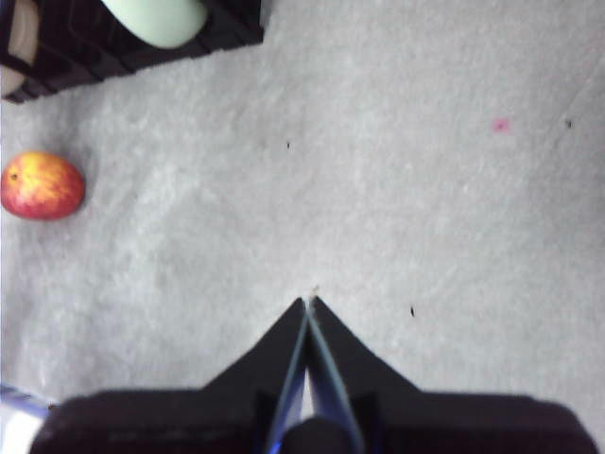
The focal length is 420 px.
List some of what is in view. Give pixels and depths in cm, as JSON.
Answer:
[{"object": "apple", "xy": [43, 185], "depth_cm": 42.2}]

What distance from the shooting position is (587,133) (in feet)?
0.811

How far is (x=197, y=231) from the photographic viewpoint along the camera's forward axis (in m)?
0.383

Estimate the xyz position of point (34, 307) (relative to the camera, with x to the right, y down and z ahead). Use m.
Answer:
(-0.313, 0.093, 0.486)

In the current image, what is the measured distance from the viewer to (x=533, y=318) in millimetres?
249

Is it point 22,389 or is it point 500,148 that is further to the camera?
point 22,389

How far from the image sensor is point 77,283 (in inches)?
17.91

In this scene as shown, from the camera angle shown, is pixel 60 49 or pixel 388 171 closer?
pixel 388 171

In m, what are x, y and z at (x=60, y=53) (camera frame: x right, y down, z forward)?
(-0.267, -0.184, 0.456)

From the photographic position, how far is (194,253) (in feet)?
1.251

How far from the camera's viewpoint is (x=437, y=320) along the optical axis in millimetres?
274

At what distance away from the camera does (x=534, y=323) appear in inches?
9.76

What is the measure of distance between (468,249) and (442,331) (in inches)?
2.16

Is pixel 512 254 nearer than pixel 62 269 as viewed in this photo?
Yes

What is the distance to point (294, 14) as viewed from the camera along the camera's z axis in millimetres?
364

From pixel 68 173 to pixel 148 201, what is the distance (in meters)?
0.101

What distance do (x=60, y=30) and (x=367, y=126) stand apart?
0.361 meters

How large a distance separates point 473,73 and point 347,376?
0.850 ft
